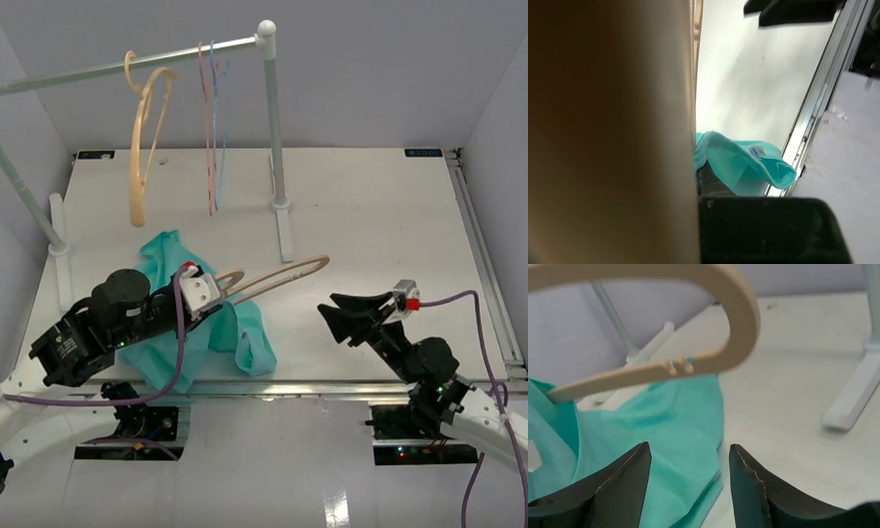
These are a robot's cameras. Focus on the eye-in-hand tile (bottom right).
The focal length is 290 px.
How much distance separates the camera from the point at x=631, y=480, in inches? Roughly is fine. I'd say 4 in.
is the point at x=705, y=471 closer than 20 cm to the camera no
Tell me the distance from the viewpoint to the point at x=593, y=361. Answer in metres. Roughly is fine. About 0.82 m.
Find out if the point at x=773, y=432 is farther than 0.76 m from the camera no
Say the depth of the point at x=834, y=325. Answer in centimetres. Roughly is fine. Roughly 54 cm from the viewpoint.
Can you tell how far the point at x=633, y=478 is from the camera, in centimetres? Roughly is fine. It's roughly 11 cm from the lens.
